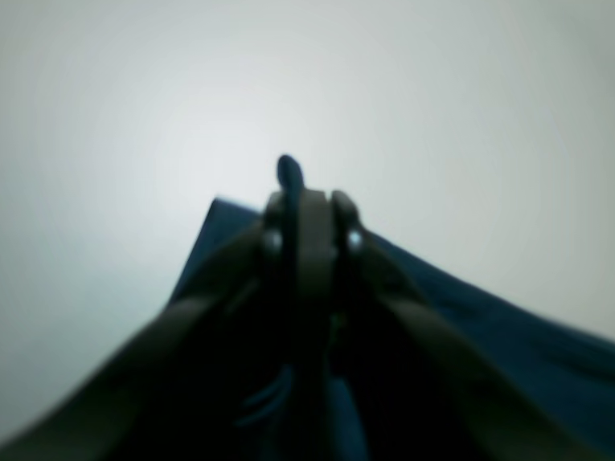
Comparing point (x=539, y=1) and point (x=53, y=97), the smaller distance from the camera belongs to point (x=53, y=97).
Comparing point (x=601, y=328) and point (x=69, y=191), the smaller distance from the camera belongs to point (x=69, y=191).
The distance between the camera and point (x=445, y=219) comes out to 173 millimeters.
The distance from the camera to point (x=506, y=230) is 178 millimeters.
